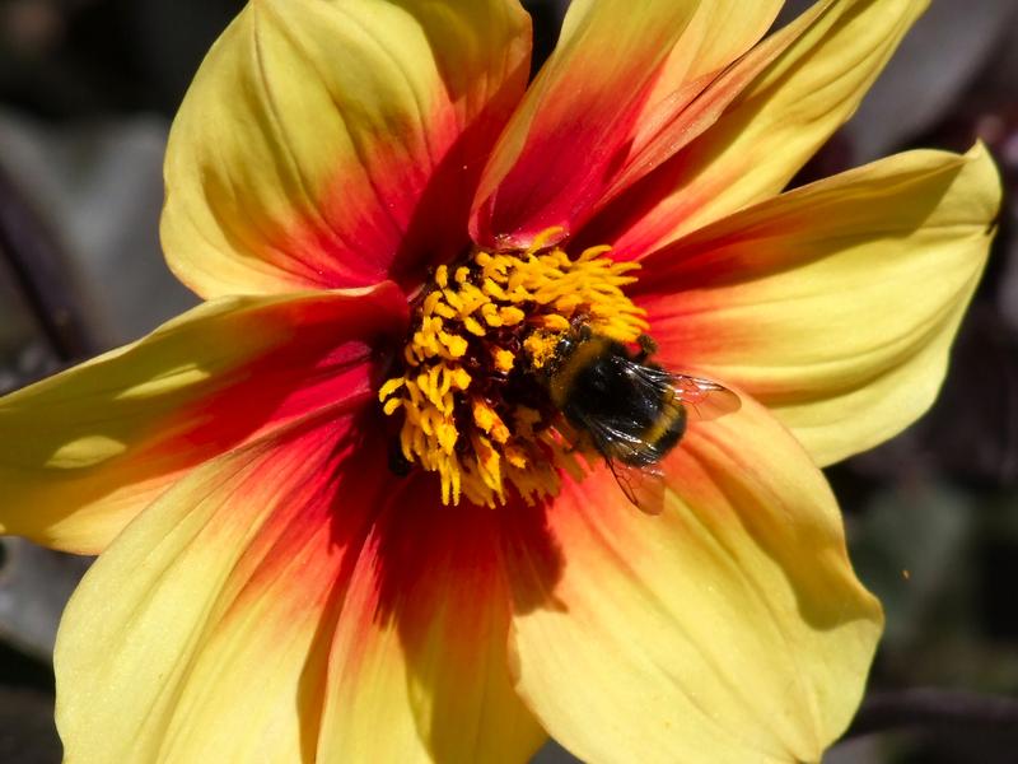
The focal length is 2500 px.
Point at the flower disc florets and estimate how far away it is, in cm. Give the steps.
Location: (500, 366)
Opposite edges: (442, 498), (564, 254)
Apparent size = √((564 - 442)² + (498 - 254)²) = 273 px
True size ≈ 2.6 cm
Distance = focal length · true size / apparent size = 2500 · 2.6 / 273 = 23.8 cm
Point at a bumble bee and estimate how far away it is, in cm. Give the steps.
Location: (629, 405)
Opposite edges: (557, 346), (675, 446)
Apparent size = √((675 - 557)² + (446 - 346)²) = 155 px
True size ≈ 1.5 cm
Distance = focal length · true size / apparent size = 2500 · 1.5 / 155 = 24.2 cm
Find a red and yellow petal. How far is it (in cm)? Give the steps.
Location: (834, 296)
Opposite edges: (671, 367), (999, 204)
Apparent size = √((999 - 671)² + (367 - 204)²) = 366 px
True size ≈ 3.7 cm
Distance = focal length · true size / apparent size = 2500 · 3.7 / 366 = 25.3 cm
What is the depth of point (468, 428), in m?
0.241
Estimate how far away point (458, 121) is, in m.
0.230
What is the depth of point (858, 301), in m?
0.250
